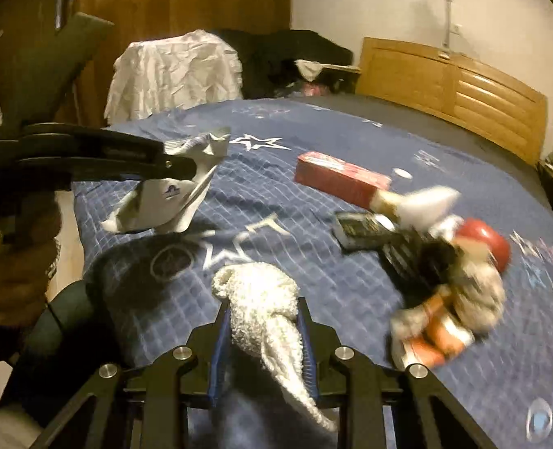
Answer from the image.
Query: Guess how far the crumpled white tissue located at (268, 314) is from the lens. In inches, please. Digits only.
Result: 4.1
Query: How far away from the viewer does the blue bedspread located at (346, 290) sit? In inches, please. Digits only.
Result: 8.2
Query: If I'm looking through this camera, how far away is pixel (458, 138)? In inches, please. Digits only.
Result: 38.1
